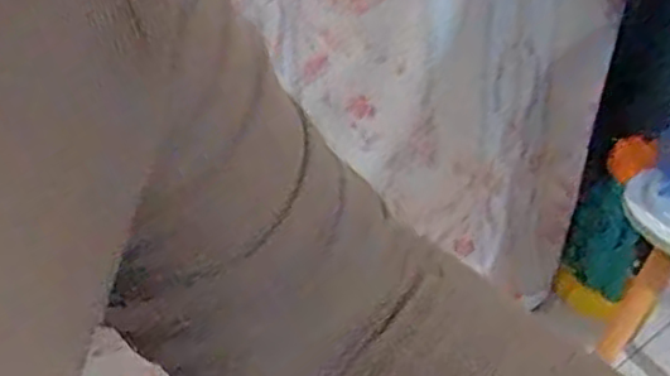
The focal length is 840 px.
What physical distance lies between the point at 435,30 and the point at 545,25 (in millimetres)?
239

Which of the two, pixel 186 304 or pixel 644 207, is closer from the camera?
pixel 186 304

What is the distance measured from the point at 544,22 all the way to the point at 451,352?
844 millimetres

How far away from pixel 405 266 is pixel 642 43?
2.627 feet

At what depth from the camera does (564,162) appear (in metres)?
1.143

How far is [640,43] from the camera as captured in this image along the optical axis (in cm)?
101.7

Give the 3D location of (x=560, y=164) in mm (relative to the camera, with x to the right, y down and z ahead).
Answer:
(305, -31, 1144)

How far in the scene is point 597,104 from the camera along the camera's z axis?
1099mm

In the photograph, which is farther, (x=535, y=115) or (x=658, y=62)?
(x=535, y=115)

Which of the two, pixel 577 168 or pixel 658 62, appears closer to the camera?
pixel 658 62

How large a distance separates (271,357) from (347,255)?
4.7 cm

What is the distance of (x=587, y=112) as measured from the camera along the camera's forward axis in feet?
3.622

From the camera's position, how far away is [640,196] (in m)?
0.978

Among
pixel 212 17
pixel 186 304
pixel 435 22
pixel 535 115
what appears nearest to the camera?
pixel 212 17

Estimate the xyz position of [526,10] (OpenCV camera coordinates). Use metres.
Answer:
(0.247, -0.228, 1.090)

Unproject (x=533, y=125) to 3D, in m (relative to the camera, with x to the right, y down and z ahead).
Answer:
(0.267, -0.084, 1.140)

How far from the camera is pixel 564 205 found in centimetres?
118.2

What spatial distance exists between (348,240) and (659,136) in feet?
2.893

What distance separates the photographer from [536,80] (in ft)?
3.641

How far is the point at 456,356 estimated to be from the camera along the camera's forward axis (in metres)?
0.312

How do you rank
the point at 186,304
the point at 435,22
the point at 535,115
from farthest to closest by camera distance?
the point at 535,115 > the point at 435,22 > the point at 186,304

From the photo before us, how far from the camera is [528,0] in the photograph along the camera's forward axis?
1.088 meters

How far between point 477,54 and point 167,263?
930mm
